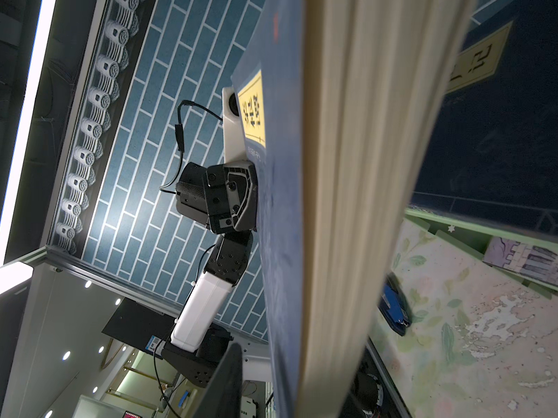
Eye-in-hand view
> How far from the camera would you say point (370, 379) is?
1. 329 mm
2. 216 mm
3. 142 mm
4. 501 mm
4. 501 mm
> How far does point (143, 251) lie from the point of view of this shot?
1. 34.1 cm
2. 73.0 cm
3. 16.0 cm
2. 73.0 cm
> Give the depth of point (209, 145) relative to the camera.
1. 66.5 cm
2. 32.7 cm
1. 66.5 cm
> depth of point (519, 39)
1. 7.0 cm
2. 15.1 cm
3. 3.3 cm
2. 15.1 cm
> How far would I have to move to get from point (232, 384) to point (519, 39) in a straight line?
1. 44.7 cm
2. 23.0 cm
2. 23.0 cm
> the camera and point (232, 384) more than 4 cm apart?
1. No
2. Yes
2. Yes
